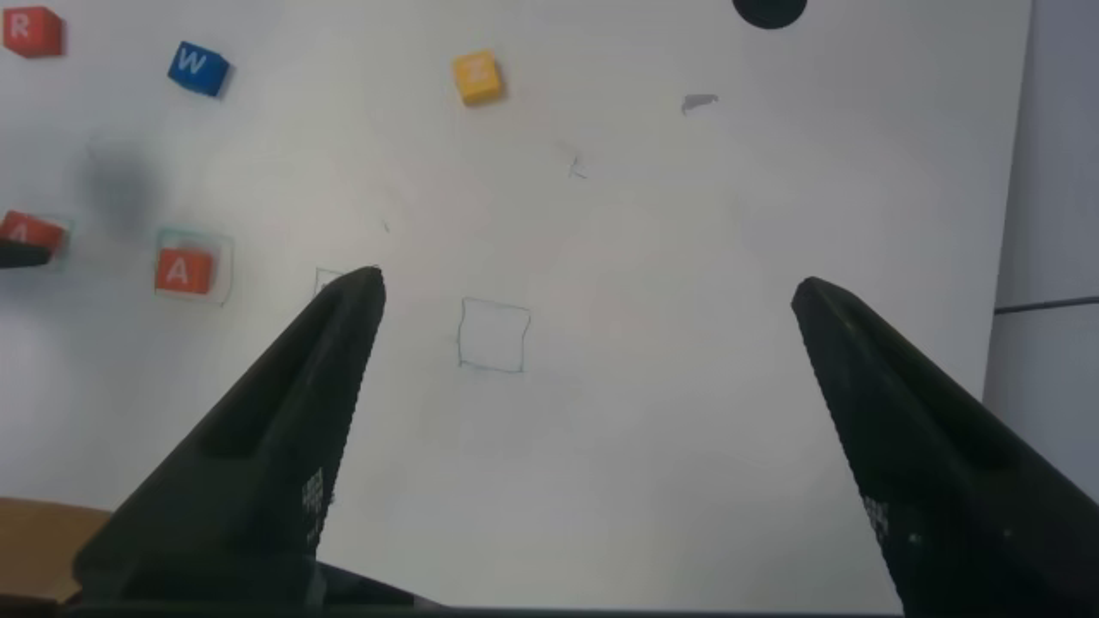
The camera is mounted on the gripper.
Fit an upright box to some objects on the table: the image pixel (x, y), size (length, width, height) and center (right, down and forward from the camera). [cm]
- orange letter block: [179, 270]; [3.5, 2.8, 1.6]; [-26.4, -2.7, 40.2] cm
- yellow block: [478, 79]; [3.4, 3.1, 1.6]; [-5.3, -16.9, 41.4] cm
- blue letter block: [196, 69]; [3.6, 3.1, 1.7]; [-25.9, -17.6, 41.2] cm

